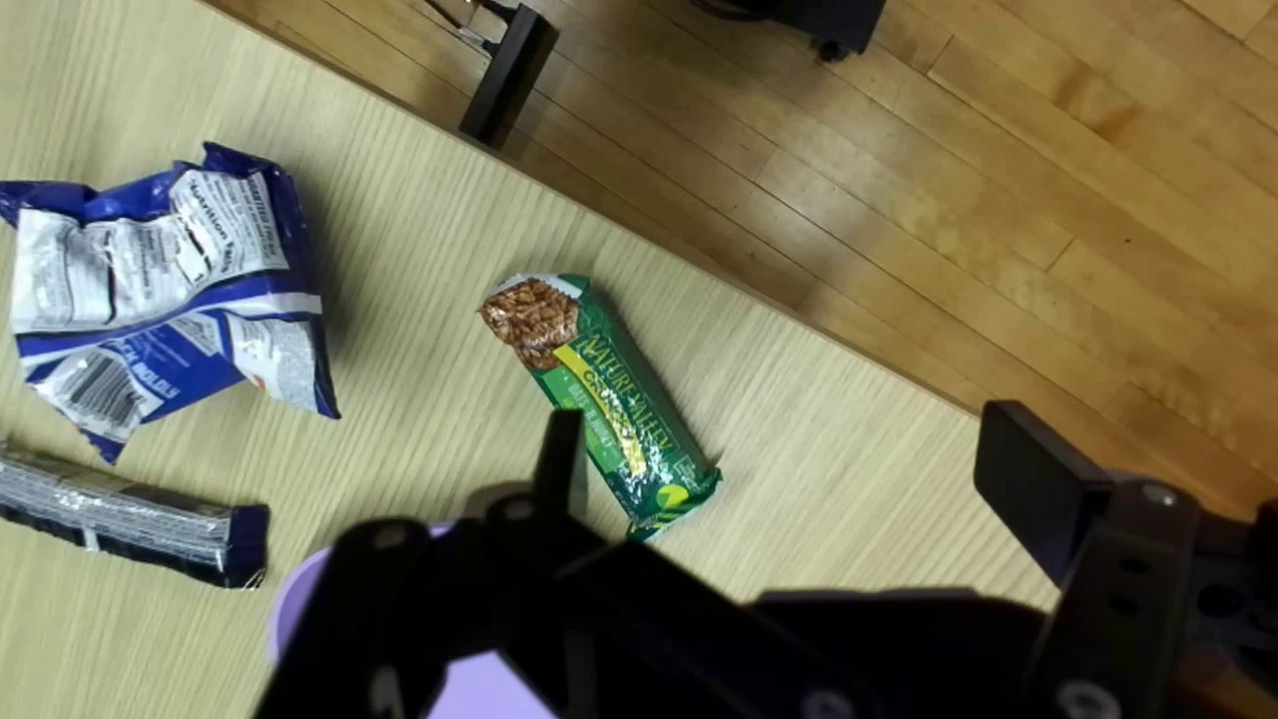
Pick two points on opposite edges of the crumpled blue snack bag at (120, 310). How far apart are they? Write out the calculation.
Physical size ≈ 12.0 cm
Endpoints: (12, 331), (315, 273)
Size in pixels = √((315 - 12)² + (331 - 273)²) = 309 px
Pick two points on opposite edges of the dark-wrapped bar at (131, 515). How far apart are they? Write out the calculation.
Physical size ≈ 3.8 cm
Endpoints: (121, 556), (139, 484)
Size in pixels = √((139 - 121)² + (556 - 484)²) = 74 px
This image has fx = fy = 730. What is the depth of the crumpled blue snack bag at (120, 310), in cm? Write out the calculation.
Distance = focal length × physical size / size in pixels = 730 × 12.0 / 309 = 28.3 cm
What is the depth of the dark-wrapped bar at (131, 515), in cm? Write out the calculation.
Distance = focal length × physical size / size in pixels = 730 × 3.8 / 74 = 37.5 cm
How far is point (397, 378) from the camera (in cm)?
35.1
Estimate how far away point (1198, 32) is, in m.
0.915
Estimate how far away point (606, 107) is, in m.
1.010
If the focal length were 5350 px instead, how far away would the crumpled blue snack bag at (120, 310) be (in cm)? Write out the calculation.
Distance = focal length × physical size / size in pixels = 5350 × 12.0 / 309 = 207.8 cm
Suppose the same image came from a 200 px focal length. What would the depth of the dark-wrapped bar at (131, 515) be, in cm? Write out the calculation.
Distance = focal length × physical size / size in pixels = 200 × 3.8 / 74 = 10.3 cm
